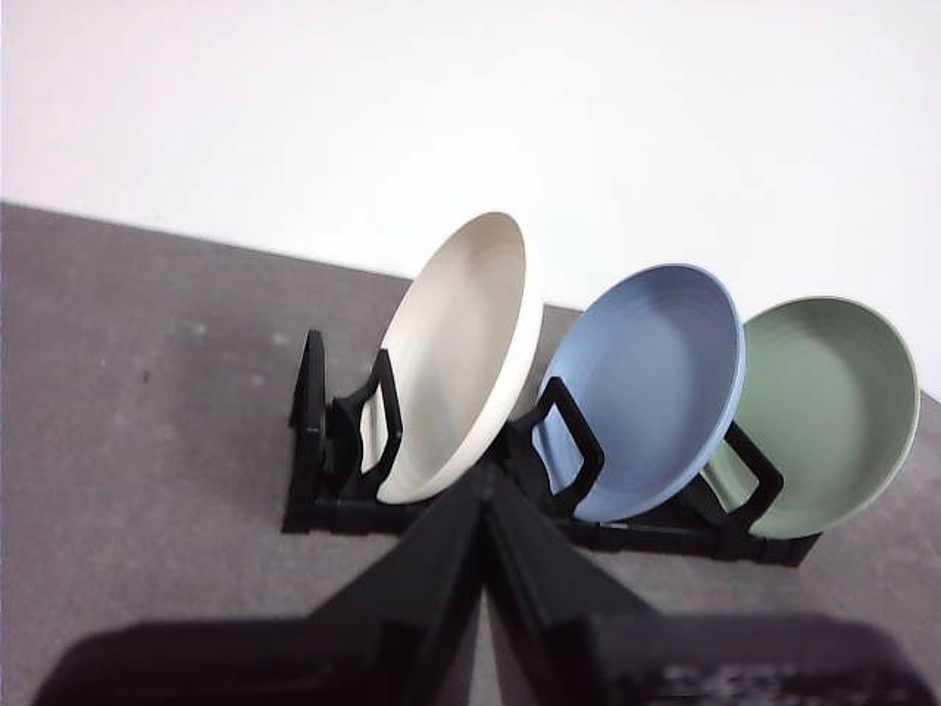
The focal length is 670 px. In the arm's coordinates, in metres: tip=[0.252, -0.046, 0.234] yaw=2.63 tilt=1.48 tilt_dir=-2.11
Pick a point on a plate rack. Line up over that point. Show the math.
Plate rack: pixel (331, 494)
Where the gripper would land: below the image
Error right in the image ≈ -0.035 m
Error up in the image ≈ 0.225 m
Image right, in the arm's axes = (cos(yaw), sin(yaw)) = (cos(2.63), sin(2.63)) = (-0.872, 0.490)
Image up, in the arm's axes = (-sin(yaw), cos(yaw)) = (-0.490, -0.872)
Move = error right × image right + error up × image up = -0.035 × (-0.872, 0.490) + 0.225 × (-0.490, -0.872) = (-0.080, -0.213) m
New position = tip + move = (0.252, -0.046) + (-0.080, -0.213) = (0.172, -0.259) m
Distance to move = √((-0.080)² + (-0.213)²) = 0.228 m
Lined up before the move (within 0.02 m)? 0.228 ≥ 0.02, so no
